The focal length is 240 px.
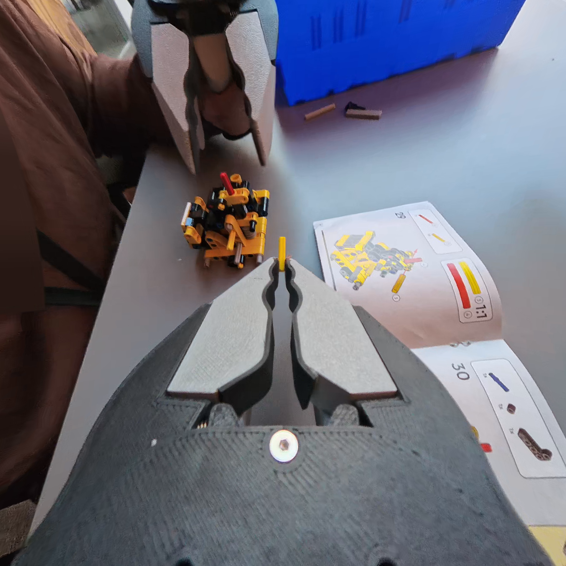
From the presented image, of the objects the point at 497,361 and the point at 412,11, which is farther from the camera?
the point at 412,11

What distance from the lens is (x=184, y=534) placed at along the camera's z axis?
0.128ft

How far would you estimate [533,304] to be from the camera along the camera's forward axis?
152mm

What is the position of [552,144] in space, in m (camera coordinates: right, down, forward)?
(0.237, -0.122, 0.209)

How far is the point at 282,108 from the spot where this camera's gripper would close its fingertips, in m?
0.28

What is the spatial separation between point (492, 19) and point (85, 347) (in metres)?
0.55

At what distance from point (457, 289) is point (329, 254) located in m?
0.09

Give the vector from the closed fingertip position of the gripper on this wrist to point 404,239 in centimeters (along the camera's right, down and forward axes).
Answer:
(9.1, -1.8, 2.5)

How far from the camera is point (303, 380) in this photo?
7.2 centimetres

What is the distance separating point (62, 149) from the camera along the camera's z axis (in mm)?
240

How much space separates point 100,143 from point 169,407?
42.0cm

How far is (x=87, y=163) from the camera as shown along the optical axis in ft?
0.88

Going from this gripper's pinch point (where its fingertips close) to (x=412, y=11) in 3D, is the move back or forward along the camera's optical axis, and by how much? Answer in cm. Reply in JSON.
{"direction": "forward", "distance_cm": 9.3}

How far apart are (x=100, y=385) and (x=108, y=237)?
0.17m

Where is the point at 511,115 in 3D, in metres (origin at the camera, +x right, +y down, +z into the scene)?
(0.226, -0.166, 0.235)

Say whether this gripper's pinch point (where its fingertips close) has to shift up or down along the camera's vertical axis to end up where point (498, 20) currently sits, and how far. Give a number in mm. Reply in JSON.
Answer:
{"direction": "up", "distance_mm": 279}

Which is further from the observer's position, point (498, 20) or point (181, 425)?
point (498, 20)

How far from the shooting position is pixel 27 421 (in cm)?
19.6

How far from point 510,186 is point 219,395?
26.8 cm

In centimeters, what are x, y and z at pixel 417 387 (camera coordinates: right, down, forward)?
(3.7, 2.9, 6.6)

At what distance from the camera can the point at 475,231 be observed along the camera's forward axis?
0.18 metres

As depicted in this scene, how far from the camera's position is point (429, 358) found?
147 millimetres

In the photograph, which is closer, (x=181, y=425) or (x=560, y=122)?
(x=181, y=425)

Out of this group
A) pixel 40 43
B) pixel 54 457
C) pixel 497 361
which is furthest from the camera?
pixel 40 43

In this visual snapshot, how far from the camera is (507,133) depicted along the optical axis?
0.738 ft

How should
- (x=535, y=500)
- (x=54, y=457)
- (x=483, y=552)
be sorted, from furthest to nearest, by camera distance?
(x=54, y=457), (x=535, y=500), (x=483, y=552)

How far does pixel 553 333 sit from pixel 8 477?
40.6 cm
